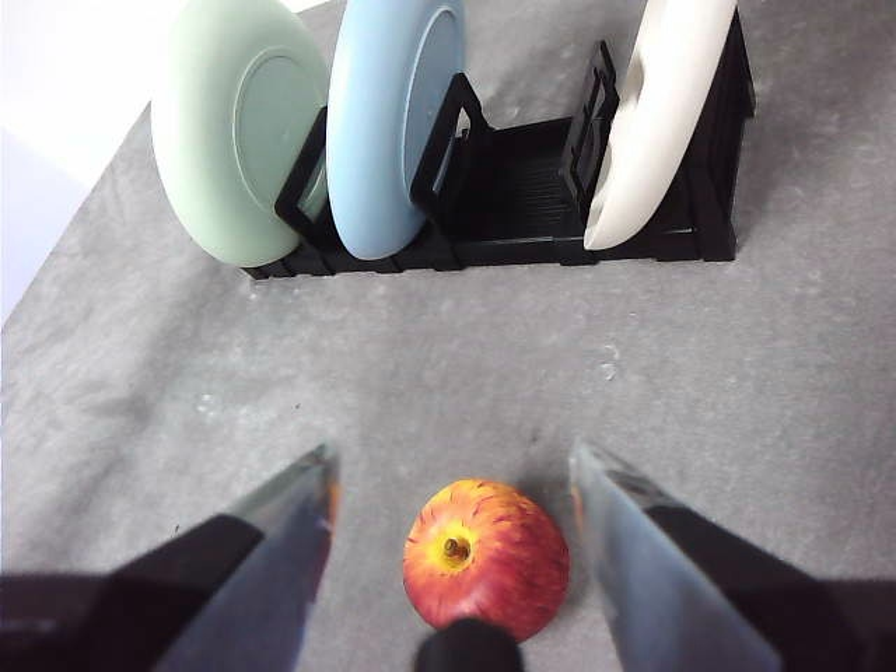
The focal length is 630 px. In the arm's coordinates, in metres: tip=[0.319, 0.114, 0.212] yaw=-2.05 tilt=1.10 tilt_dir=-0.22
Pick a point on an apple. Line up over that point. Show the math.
Apple: pixel (486, 556)
Where the gripper would land: (656, 649)
Error right in the picture ~ -0.051 m
Error up in the picture ~ 0.027 m
Picture right, in the arm's axes = (cos(yaw), sin(yaw)) = (cos(-2.05), sin(-2.05)) = (-0.461, -0.887)
Picture up, in the arm's axes = (-sin(yaw), cos(yaw)) = (0.887, -0.461)
Move = error right * picture right + error up * picture up = -0.051 * (-0.461, -0.887) + 0.027 * (0.887, -0.461) = (0.047, 0.033) m
Goal = tip + move = (0.319, 0.114) + (0.047, 0.033) = (0.366, 0.147) m
Distance to move = sqrt(0.047**2 + 0.033**2) = 0.057 m
Lined up before the move (within 0.02 m)? 0.057 >= 0.02, so no
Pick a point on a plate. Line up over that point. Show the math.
Plate: pixel (241, 87)
Where the gripper would land: (656, 649)
Error right in the picture ~ -0.173 m
Error up in the picture ~ 0.314 m
Picture right, in the arm's axes = (cos(yaw), sin(yaw)) = (cos(-2.05), sin(-2.05)) = (-0.461, -0.887)
Picture up, in the arm's axes = (-sin(yaw), cos(yaw)) = (0.887, -0.461)
Move = error right * picture right + error up * picture up = -0.173 * (-0.461, -0.887) + 0.314 * (0.887, -0.461) = (0.358, 0.009) m
Goal = tip + move = (0.319, 0.114) + (0.358, 0.009) = (0.677, 0.123) m
Distance to move = sqrt(0.358**2 + 0.009**2) = 0.358 m
Lined up before the move (within 0.02 m)? 0.358 >= 0.02, so no
